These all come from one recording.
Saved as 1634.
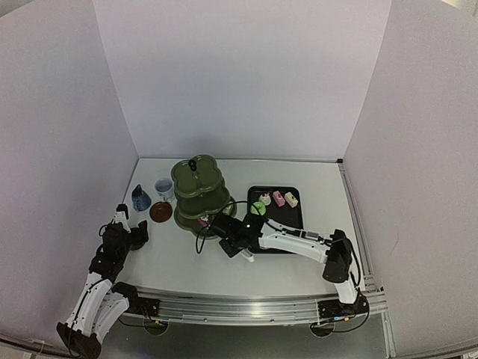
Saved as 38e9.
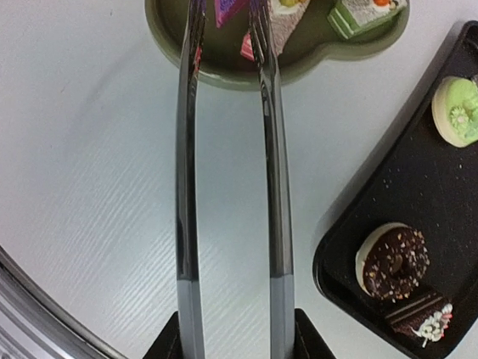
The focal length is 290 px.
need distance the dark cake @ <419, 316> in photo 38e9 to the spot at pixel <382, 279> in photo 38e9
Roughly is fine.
Around 7cm.
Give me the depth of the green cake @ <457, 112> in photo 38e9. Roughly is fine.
Looks like 20cm.
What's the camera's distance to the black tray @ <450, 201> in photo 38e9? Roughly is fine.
Its depth is about 25cm.
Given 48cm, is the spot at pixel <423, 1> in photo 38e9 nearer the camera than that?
Yes
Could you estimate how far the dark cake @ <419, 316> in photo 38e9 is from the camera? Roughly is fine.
22cm, roughly.
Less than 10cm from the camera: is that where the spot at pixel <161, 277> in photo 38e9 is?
No
